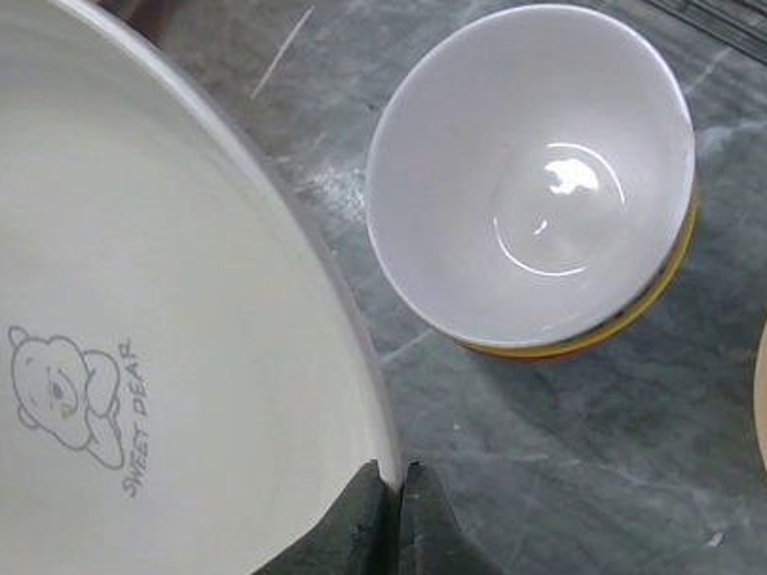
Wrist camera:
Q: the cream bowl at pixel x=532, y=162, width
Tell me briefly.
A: The cream bowl at pixel x=532, y=162: about 11.5 centimeters.
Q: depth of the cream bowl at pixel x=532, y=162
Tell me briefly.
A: Somewhere near 30.0 centimeters.
